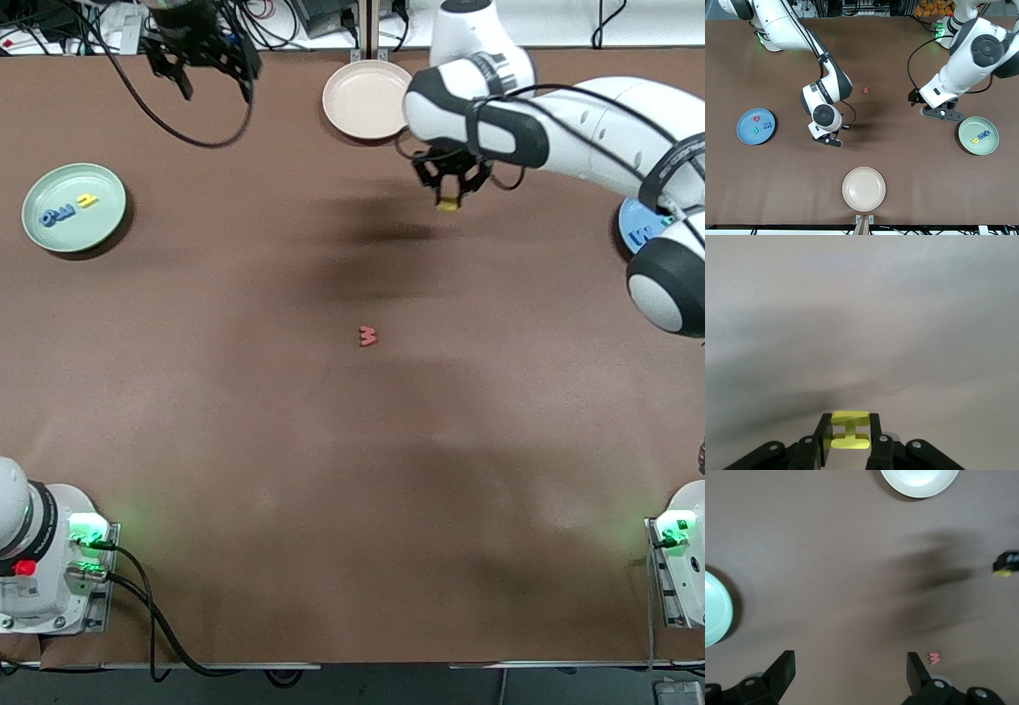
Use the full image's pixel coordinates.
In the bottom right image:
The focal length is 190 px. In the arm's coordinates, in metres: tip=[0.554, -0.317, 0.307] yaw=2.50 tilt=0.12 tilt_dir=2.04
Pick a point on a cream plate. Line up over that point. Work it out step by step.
Cream plate: pixel (920, 479)
Spot straight below the gripper: (846, 597)
Gap right in the image ≈ 0.180 m
Gap up in the image ≈ 0.274 m
Image right, in the arm's axes = (cos(yaw), sin(yaw)) = (cos(2.50), sin(2.50)) = (-0.801, 0.598)
Image up, in the arm's axes = (-sin(yaw), cos(yaw)) = (-0.598, -0.801)
Move = gap right × image right + gap up × image up = 0.180 × (-0.801, 0.598) + 0.274 × (-0.598, -0.801) = (-0.308, -0.112) m
New position = tip + move = (0.554, -0.317) + (-0.308, -0.112) = (0.246, -0.429) m
Length of the move = √((-0.308)² + (-0.112)²) = 0.328 m
Lined up to begin with (within 0.02 m)? 0.328 ≥ 0.02, so no
